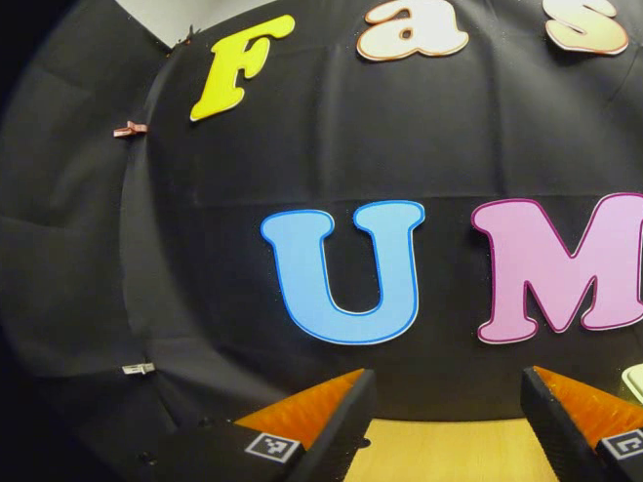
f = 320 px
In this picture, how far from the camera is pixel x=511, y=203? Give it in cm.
Roughly 42 cm.

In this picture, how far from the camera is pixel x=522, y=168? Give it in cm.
Roughly 41 cm.

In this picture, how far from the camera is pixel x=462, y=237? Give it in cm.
Roughly 47 cm.

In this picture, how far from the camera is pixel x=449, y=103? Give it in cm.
Roughly 46 cm.

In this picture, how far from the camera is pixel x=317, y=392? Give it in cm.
Roughly 12 cm.

